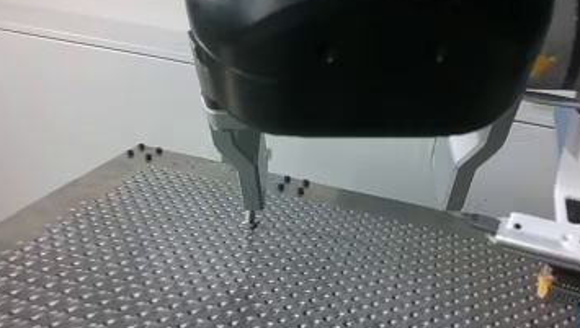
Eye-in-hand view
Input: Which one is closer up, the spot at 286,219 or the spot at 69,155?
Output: spot at 286,219
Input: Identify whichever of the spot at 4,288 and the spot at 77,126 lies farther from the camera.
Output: spot at 77,126
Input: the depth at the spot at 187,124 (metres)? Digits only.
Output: 1.34
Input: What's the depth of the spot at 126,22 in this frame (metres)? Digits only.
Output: 1.52
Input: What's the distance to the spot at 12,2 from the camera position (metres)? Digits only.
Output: 1.63
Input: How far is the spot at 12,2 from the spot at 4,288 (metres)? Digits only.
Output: 1.45
